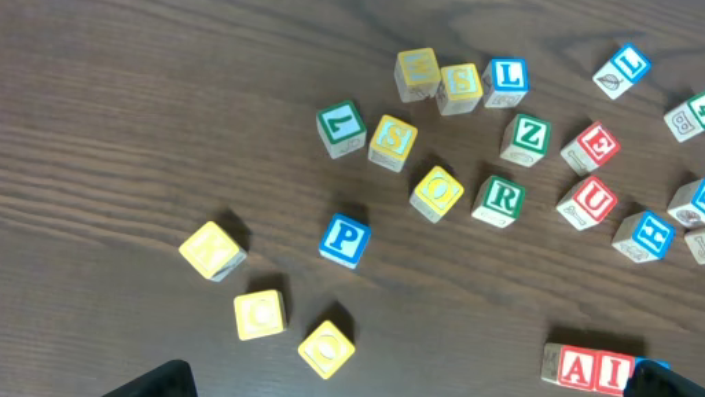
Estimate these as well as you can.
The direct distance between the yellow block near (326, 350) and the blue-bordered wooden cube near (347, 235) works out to 8 cm.
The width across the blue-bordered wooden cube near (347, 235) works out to 3 cm.
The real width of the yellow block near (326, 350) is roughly 3 cm.
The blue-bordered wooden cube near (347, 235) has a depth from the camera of 33 cm.
